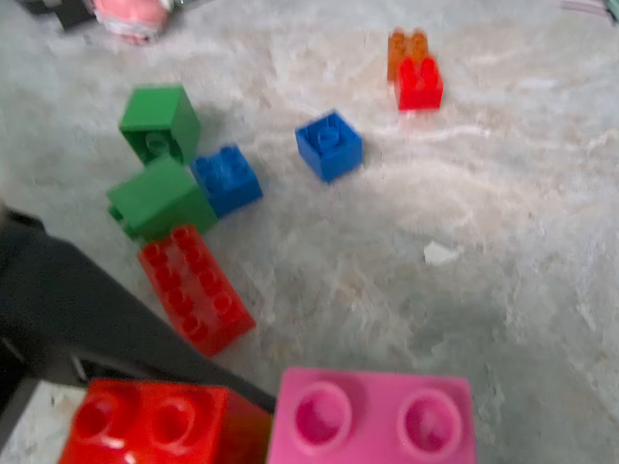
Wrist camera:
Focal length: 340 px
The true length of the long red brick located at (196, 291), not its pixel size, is 7.0 cm.
